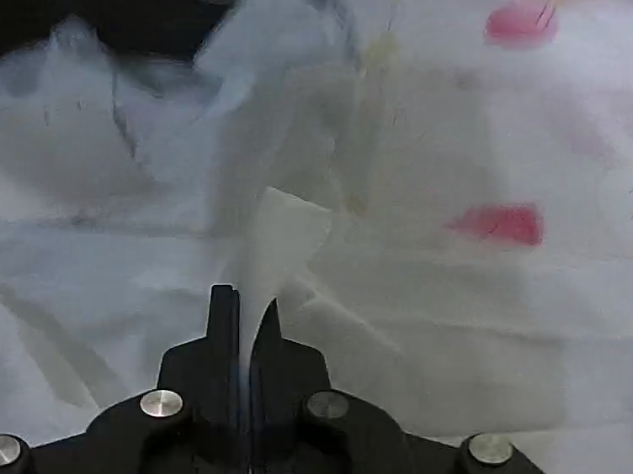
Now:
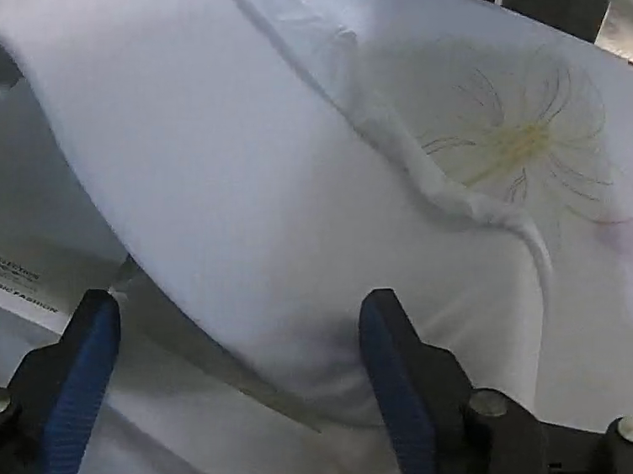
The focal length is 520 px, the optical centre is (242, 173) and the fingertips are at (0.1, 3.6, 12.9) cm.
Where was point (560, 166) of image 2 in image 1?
[411, 56]
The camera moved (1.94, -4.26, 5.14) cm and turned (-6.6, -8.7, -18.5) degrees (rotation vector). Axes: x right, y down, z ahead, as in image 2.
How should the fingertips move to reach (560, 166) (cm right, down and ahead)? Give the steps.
Match in image 1: (411, 56)
Lens distortion: significant, but it mostly cancels in the depth
Without the rotation = (411, 56) rotated by (6.6, 8.7, 18.5) degrees = (551, 62)
Parallax in y = 62 − 166 = -104 px
Pixels from centre = 62 − 173 = -111 px
Depth = (focal length × move down − pixels from centre × move ahead) / parallax = (520 × (-4.26) − (-111) × 5.14) / (-104) = (-2215.2 − (-570.54)) / (-104) = -1644.66 / (-104) = 15.8 cm
Right of the camera ≈ 11.1 cm
Down from the camera ≈ -0.2 cm
From the fingertips = (right, down, depth) − fingertips = (11.1, -0.2, 15.8) − (0.1, 3.6, 12.9) = (11.0, -3.8, 2.9) cm
Between the fingers? no
